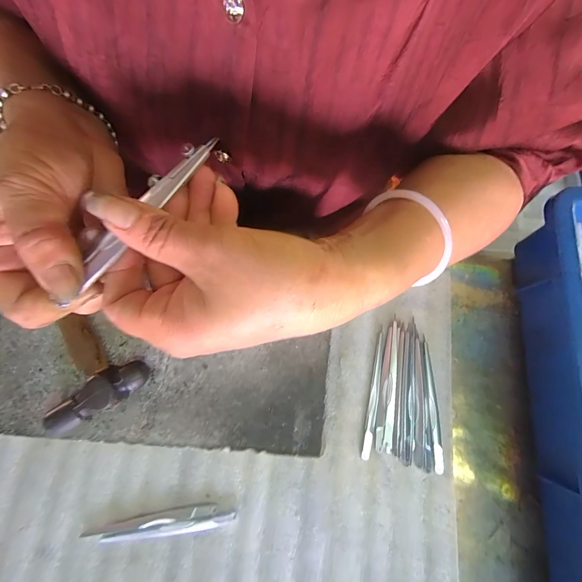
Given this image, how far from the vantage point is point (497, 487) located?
26.2 cm

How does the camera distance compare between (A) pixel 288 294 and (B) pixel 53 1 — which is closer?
(A) pixel 288 294

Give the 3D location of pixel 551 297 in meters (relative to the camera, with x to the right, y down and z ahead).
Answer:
(0.193, 0.005, 0.236)

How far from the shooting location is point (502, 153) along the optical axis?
0.720 ft

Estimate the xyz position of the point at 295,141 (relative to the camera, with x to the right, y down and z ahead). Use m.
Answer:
(0.003, -0.099, 0.213)

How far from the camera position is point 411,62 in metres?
0.191

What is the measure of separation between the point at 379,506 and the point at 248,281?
9.06 inches

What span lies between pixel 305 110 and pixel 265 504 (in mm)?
285

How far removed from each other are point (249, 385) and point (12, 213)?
158 millimetres

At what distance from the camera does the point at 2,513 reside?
255 mm

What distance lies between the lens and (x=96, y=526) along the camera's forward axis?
254mm

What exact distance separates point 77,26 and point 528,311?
14.27 inches

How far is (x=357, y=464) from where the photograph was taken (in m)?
0.263

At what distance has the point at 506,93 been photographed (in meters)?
0.184

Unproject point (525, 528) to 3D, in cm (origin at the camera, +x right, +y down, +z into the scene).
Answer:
(18.6, 18.8, 25.6)

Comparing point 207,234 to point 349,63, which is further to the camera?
point 349,63

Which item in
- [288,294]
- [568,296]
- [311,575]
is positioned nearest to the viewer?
[288,294]

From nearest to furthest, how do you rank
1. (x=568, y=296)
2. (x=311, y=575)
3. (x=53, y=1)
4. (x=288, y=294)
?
(x=288, y=294) → (x=53, y=1) → (x=568, y=296) → (x=311, y=575)

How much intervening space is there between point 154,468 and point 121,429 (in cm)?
6.8

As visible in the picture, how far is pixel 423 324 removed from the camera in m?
0.289

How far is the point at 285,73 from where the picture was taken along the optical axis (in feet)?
0.597

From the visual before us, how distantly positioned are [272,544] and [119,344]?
0.191 metres

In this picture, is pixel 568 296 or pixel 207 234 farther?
pixel 568 296
